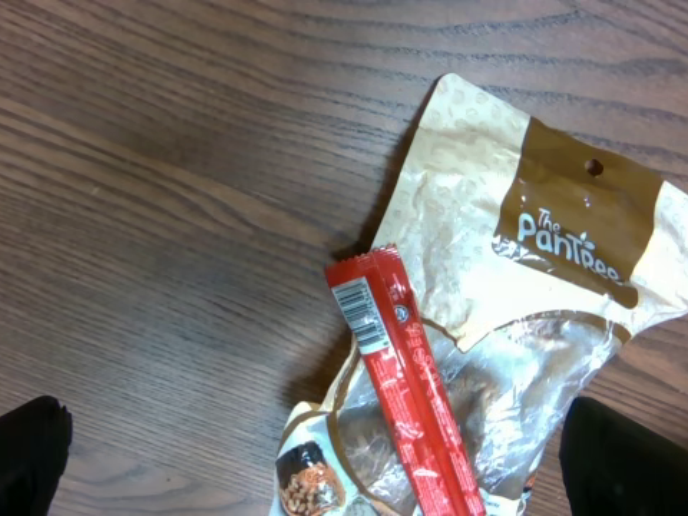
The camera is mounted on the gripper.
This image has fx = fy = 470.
**Question:** What's the depth of the surface at (x=138, y=70) in this frame? Round it.
**Answer:** I'd say 19 cm.

**Question:** Need depth of the surface at (x=486, y=344) from the camera. Round it.
**Answer:** Looks like 21 cm.

**Question:** Which is farther away in this picture, the surface at (x=611, y=278) or the surface at (x=29, y=435)?
**Answer:** The surface at (x=611, y=278) lies farther out.

**Question:** Less than 10 cm from the camera: is that where the surface at (x=615, y=220) is? Answer yes or no.
**Answer:** No.

